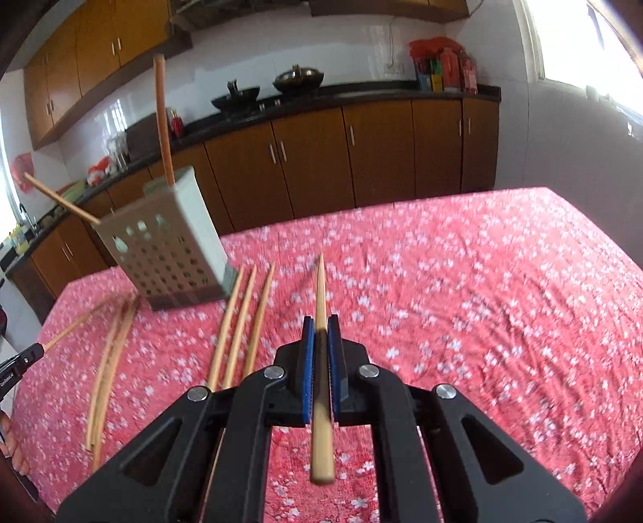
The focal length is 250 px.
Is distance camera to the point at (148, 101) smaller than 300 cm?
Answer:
yes
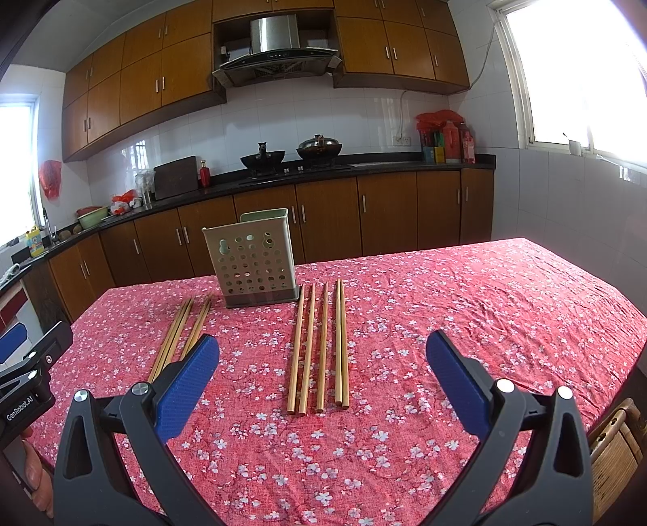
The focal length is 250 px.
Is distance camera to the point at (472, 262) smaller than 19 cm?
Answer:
no
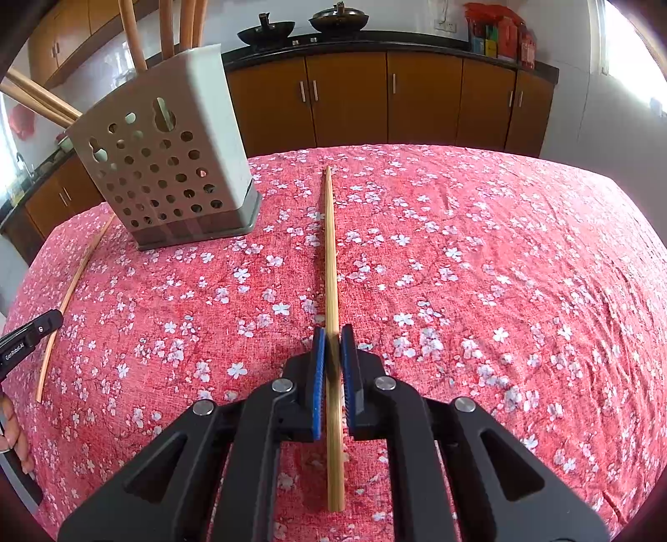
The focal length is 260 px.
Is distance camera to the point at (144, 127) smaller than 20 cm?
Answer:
yes
